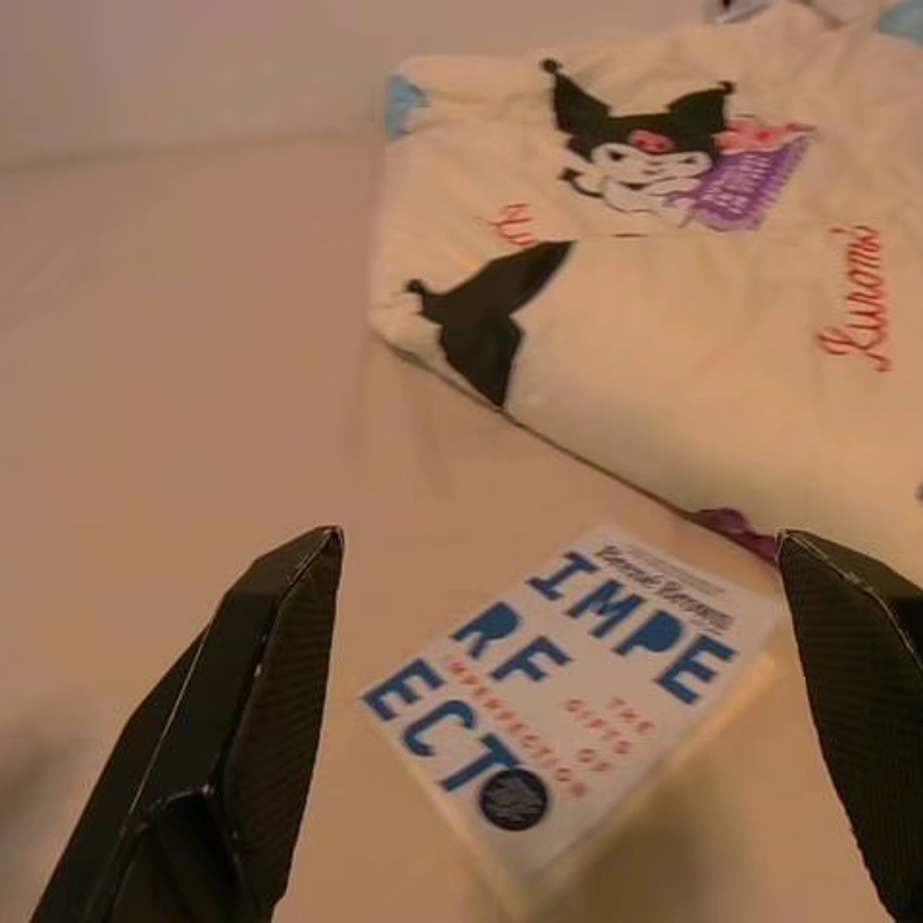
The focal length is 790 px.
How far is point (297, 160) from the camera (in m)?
0.845
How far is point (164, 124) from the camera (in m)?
0.879
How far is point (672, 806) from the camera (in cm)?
38.8
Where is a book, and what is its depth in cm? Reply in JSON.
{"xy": [573, 698], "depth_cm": 40.3}
